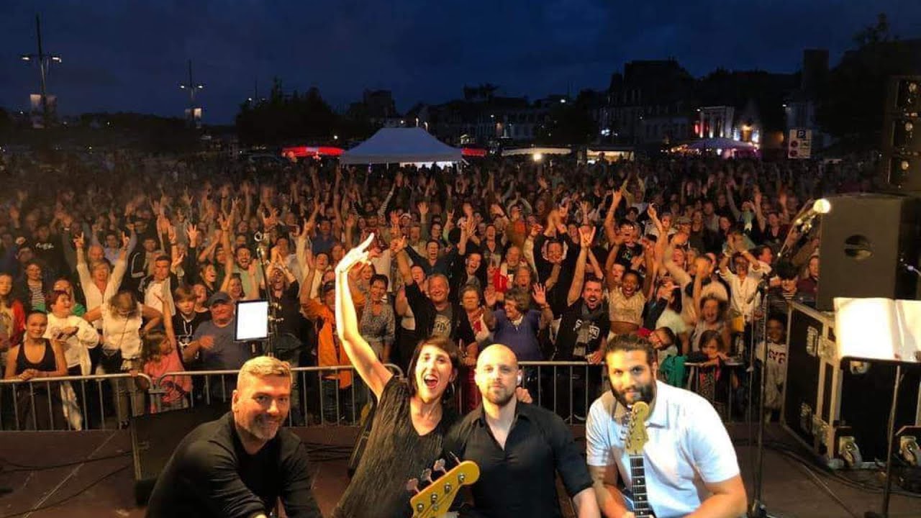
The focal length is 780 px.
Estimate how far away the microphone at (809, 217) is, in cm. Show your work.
Edge pixels: (795, 228), (828, 199)
Physical size parallel to the image plane ≈ 25.5 cm
Apparent size = √((828 − 795)² + (228 − 199)²) = 44 px
Depth = focal length × physical size ÷ apparent size = 780 × 25.5 ÷ 44 = 452.0 cm
